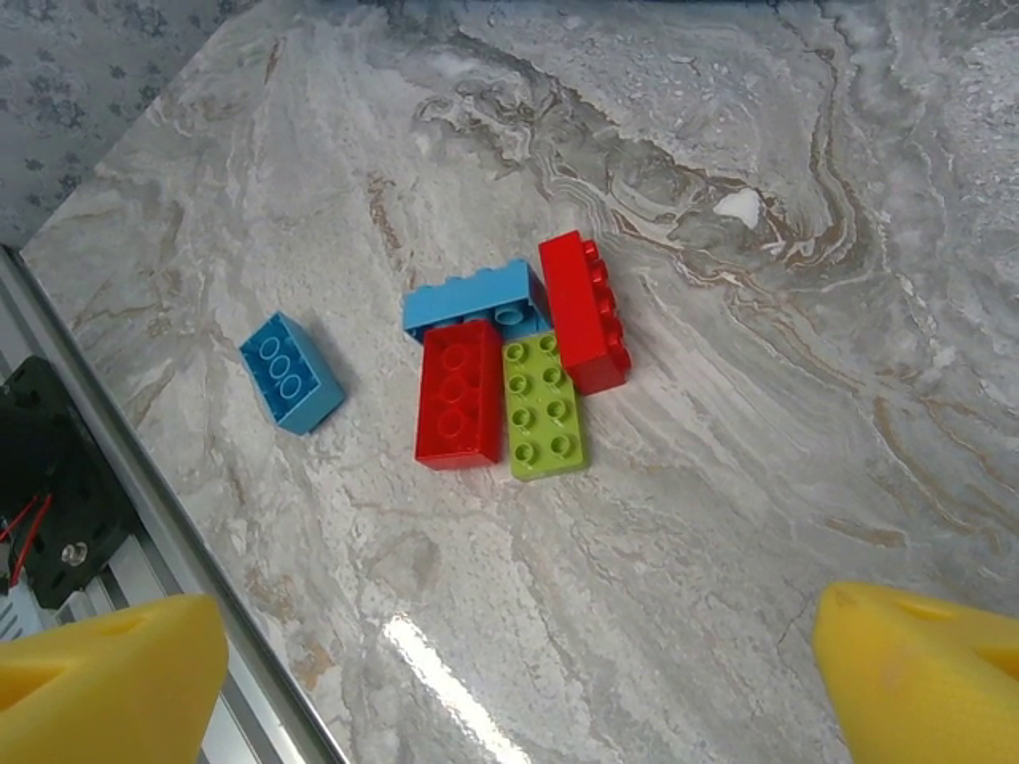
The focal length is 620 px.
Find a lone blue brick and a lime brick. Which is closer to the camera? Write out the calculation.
Lone blue brick: at (290, 371), depth ~ 32.2 cm
Lime brick: at (543, 405), depth ~ 26.9 cm
Comparison: 26.9 < 32.2
Closer: lime brick
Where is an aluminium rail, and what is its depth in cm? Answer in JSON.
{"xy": [191, 557], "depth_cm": 33.0}
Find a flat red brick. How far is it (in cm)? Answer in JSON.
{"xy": [459, 392], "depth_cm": 28.3}
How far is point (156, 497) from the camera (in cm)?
35.8
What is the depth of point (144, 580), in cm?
33.7
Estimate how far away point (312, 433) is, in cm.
32.8
